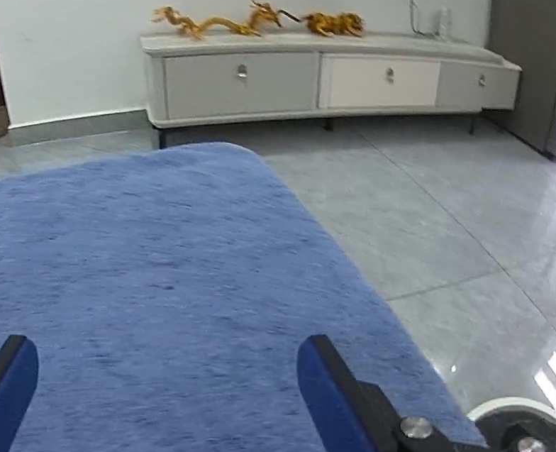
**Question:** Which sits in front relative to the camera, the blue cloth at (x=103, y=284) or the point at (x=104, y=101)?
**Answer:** blue cloth at (x=103, y=284)

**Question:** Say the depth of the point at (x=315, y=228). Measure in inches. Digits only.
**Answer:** 16

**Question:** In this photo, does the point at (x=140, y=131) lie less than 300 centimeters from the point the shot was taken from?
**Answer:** Yes.

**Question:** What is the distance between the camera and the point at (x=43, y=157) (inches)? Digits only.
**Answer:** 60

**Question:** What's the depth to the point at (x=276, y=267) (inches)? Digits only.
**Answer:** 14

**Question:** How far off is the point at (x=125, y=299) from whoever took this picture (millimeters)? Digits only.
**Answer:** 300

